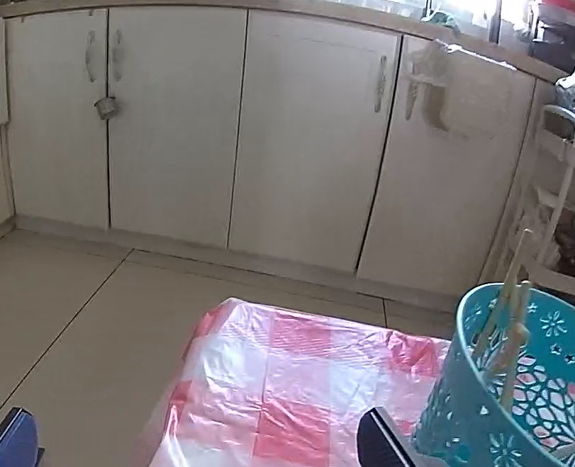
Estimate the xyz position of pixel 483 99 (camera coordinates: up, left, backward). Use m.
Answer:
(0.307, -0.451, -0.884)

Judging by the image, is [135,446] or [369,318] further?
[369,318]

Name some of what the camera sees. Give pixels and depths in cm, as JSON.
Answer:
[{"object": "basket", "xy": [510, 329], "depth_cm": 21.5}]

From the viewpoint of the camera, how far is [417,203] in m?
1.143

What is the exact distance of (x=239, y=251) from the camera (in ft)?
4.178

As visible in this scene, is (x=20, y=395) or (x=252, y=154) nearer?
(x=20, y=395)

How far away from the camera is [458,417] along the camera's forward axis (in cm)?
15.7

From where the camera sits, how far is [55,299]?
1.037 m

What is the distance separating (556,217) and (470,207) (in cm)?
28.5

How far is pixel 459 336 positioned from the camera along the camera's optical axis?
0.557ft

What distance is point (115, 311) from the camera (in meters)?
1.045

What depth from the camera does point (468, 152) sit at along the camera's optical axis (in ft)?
3.503

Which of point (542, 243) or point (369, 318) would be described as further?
point (369, 318)

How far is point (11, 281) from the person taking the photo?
3.490 feet

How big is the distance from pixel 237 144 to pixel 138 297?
0.487m

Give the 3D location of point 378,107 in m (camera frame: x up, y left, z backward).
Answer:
(0.317, -0.237, -1.055)

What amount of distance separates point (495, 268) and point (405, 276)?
27.4cm

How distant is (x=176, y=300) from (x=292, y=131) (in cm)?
54.1
